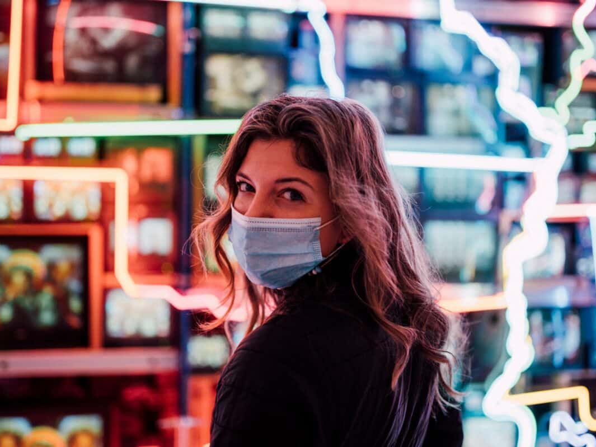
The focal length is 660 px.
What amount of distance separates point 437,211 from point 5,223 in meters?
1.90

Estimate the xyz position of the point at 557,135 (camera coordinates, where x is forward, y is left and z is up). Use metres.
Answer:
(2.46, -0.97, 0.33)

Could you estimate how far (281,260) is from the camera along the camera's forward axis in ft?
3.93

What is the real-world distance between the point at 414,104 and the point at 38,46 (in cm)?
164

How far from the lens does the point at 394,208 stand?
1.21 m

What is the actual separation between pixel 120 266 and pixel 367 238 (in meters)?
1.59

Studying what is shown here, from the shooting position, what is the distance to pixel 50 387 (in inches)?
111

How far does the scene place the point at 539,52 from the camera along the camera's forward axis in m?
3.16

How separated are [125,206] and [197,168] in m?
0.48

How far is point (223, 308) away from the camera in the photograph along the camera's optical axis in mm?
2634

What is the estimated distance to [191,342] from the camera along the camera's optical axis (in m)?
2.91

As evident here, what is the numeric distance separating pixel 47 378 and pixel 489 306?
1.93 m

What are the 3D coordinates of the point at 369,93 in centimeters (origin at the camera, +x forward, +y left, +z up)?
(297, -32, 59)

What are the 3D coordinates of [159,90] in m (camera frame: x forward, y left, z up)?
(2.74, 0.58, 0.56)

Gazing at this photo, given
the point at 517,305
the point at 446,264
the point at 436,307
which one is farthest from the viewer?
the point at 446,264

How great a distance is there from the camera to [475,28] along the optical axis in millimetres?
2341

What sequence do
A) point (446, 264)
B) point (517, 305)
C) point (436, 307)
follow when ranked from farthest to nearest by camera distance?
point (446, 264) > point (517, 305) > point (436, 307)

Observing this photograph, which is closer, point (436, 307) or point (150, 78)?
point (436, 307)

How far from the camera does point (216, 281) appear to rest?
288cm

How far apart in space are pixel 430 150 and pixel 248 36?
96 centimetres

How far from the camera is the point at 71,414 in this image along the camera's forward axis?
2.69 meters

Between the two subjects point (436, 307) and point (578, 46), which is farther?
point (578, 46)

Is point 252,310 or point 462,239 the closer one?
point 252,310
